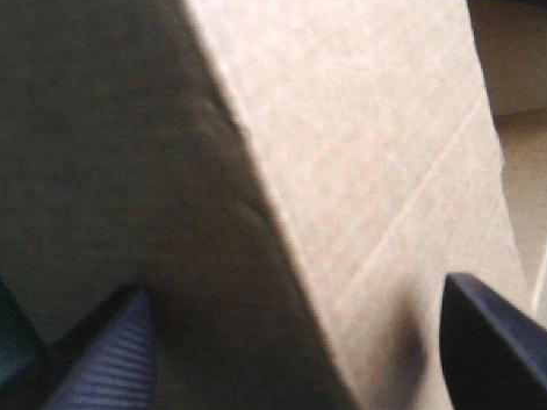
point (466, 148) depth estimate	6.9 inches
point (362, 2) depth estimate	5.1 inches
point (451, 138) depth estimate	6.5 inches
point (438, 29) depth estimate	6.7 inches
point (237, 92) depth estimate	3.5 inches
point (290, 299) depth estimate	3.9 inches
